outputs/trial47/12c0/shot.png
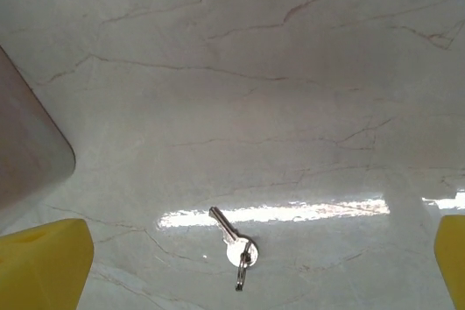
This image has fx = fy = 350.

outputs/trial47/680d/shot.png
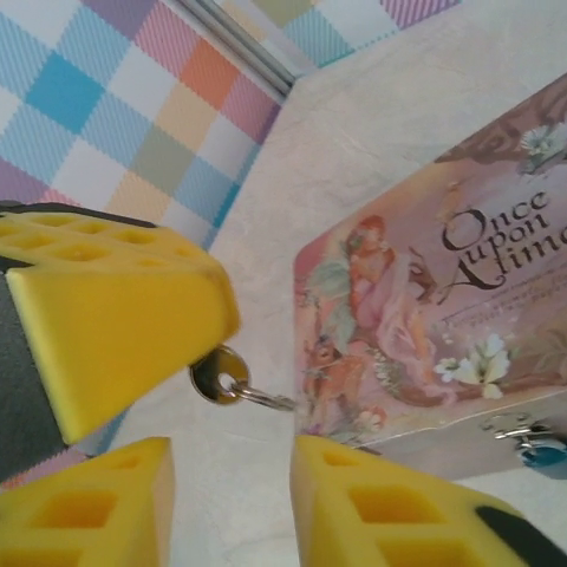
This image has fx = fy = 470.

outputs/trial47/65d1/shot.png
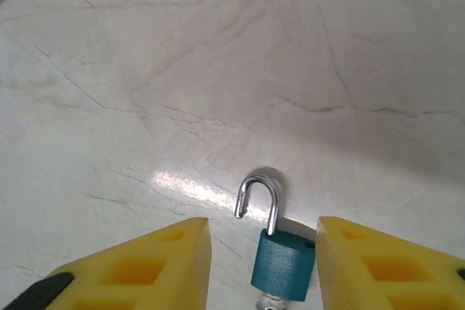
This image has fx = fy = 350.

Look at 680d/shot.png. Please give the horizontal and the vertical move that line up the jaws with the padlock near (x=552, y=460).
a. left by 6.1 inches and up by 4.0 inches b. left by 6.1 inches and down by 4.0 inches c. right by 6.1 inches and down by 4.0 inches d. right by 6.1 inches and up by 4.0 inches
c
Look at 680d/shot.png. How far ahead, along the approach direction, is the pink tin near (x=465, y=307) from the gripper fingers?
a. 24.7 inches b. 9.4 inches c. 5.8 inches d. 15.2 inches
c
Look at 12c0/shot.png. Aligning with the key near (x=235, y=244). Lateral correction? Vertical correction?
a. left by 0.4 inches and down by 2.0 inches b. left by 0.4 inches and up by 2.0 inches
a
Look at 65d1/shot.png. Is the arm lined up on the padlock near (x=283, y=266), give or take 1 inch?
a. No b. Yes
a
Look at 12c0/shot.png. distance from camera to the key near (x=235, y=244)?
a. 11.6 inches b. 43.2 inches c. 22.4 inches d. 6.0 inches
d
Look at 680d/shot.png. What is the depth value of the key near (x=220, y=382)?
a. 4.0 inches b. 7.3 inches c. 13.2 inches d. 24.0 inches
a
